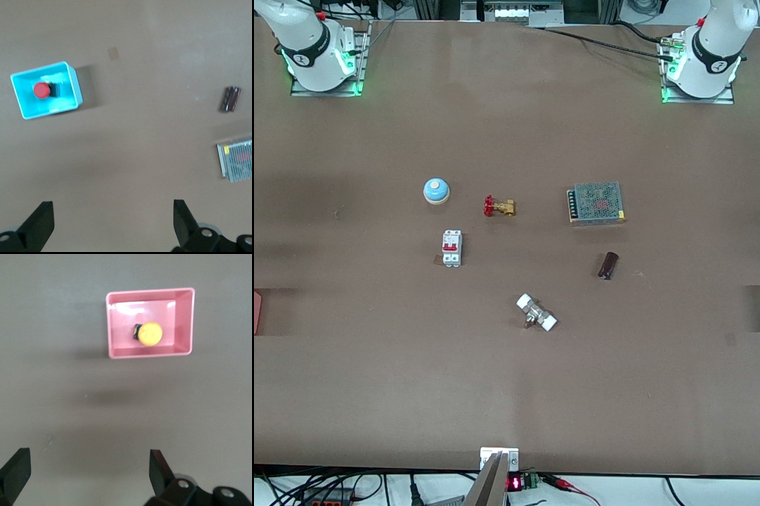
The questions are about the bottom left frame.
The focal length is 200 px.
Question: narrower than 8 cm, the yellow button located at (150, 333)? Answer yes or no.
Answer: Yes.

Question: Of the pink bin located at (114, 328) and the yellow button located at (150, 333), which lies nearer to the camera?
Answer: The yellow button.

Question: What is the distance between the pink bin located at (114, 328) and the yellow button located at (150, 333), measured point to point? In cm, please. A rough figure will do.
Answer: Around 10 cm.

